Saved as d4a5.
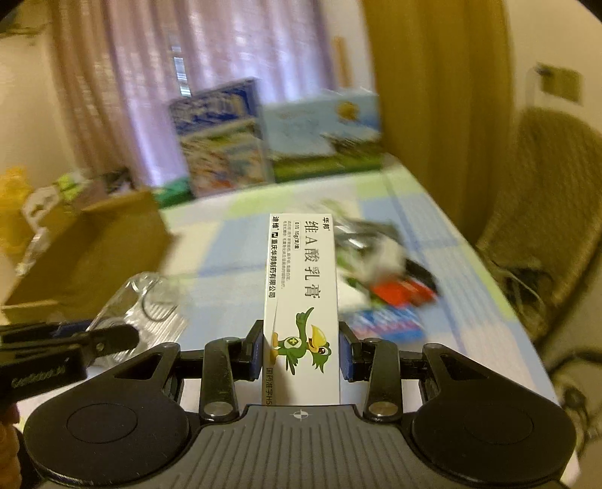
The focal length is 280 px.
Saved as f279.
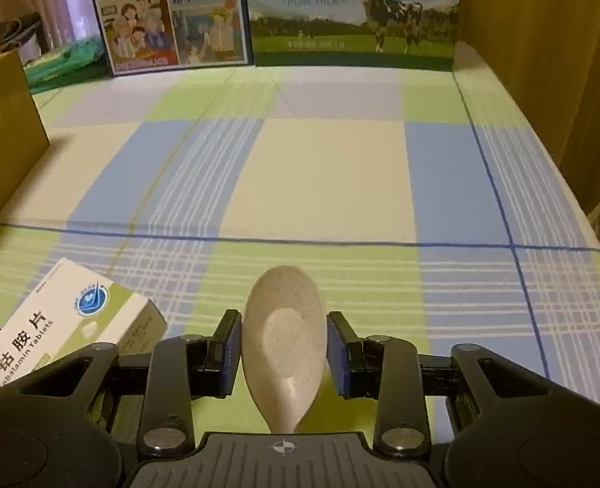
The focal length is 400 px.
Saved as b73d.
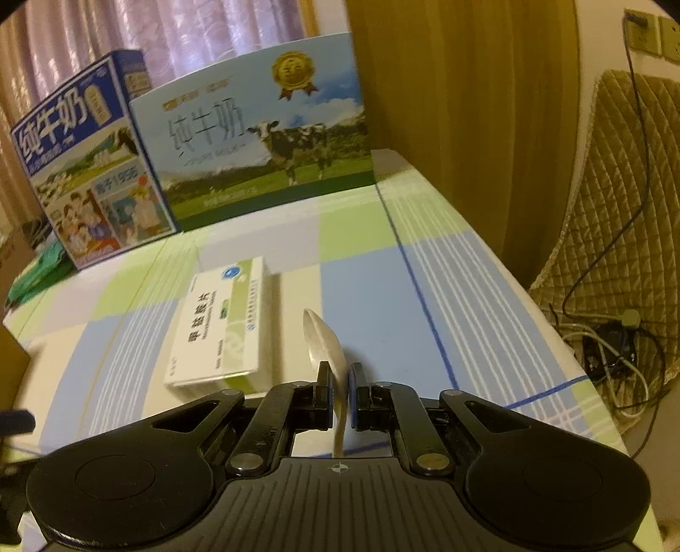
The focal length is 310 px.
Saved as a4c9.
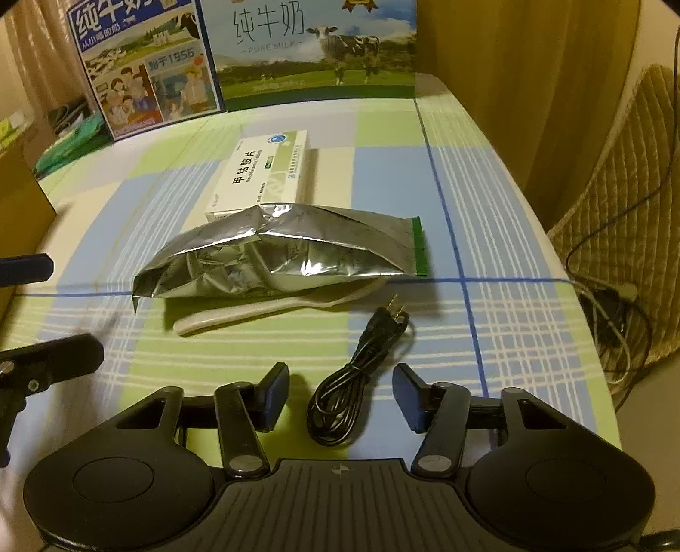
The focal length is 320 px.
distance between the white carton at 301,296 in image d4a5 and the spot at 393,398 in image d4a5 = 78 mm
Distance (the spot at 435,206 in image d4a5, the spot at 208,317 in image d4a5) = 459 mm
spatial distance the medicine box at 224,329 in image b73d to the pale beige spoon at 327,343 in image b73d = 101 mm
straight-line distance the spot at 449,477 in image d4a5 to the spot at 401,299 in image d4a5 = 292 mm
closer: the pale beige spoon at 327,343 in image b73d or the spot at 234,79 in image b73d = the pale beige spoon at 327,343 in image b73d
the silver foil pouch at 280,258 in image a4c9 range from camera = 174 mm
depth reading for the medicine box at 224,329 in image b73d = 213 mm
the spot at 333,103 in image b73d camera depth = 321 mm
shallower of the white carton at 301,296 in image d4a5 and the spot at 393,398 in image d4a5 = the spot at 393,398 in image d4a5
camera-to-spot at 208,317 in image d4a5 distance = 380 mm
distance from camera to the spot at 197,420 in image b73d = 76 mm
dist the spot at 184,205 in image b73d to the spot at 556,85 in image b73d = 735 mm
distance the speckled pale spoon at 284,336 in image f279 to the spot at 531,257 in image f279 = 223 mm
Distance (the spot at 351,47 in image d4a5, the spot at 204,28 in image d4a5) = 966 mm
